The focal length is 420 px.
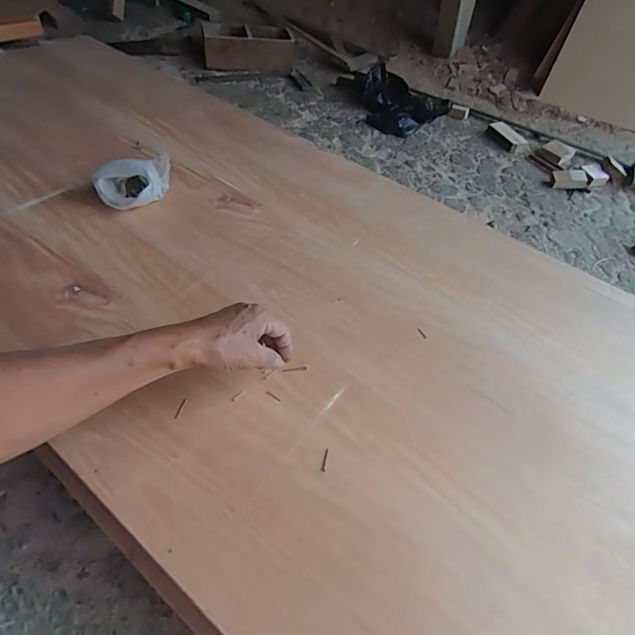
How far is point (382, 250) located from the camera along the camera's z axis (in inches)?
28.28

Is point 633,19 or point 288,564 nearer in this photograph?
point 288,564

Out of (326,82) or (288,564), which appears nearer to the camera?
(288,564)

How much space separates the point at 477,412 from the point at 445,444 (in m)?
0.067

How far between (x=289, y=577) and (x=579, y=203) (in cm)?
111.6

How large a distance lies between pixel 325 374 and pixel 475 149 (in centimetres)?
98.8

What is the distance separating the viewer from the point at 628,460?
1.690 feet

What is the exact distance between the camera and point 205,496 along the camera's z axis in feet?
1.469

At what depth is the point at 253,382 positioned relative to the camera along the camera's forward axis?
53.1 centimetres

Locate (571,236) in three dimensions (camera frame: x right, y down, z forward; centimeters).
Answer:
(60.7, -19.6, 98.3)

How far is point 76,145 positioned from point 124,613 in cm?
80.9

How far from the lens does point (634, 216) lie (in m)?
1.078

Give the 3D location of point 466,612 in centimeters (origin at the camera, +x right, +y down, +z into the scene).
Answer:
(14.0, 27.5, 40.5)

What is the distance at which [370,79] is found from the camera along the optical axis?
1.278m

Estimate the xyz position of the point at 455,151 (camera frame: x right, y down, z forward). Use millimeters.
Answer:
(405, -488, 1192)

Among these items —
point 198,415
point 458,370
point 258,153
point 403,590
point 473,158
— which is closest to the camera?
point 403,590

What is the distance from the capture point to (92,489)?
44.1cm

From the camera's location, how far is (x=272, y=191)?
78.5cm

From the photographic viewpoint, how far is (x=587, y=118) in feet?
4.523

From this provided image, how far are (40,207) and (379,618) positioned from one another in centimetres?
76.5

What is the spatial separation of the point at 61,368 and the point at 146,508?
0.182 metres

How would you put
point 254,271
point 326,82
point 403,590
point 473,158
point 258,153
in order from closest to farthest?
point 403,590 < point 254,271 < point 258,153 < point 473,158 < point 326,82
